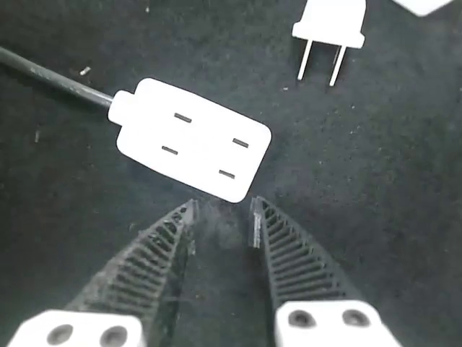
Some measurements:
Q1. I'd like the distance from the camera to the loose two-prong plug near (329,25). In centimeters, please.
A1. About 11.4cm

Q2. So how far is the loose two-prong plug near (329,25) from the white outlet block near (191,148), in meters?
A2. About 0.064m

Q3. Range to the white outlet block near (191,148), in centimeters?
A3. About 12.0cm

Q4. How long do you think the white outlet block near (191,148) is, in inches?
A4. About 2.3in

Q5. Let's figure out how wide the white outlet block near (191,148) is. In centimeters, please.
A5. About 3.2cm

